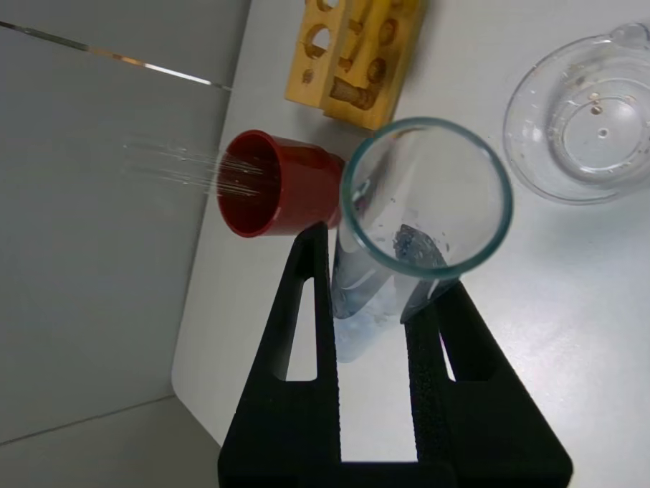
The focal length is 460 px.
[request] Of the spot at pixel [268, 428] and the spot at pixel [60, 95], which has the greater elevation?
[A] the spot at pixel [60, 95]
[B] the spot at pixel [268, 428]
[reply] B
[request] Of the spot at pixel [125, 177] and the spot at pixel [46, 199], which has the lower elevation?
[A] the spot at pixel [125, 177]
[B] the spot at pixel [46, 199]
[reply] A
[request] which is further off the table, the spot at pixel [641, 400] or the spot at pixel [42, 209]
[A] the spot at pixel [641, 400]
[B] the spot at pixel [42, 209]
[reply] B
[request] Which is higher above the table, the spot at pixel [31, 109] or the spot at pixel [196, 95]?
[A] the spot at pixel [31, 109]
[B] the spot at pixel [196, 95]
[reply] A
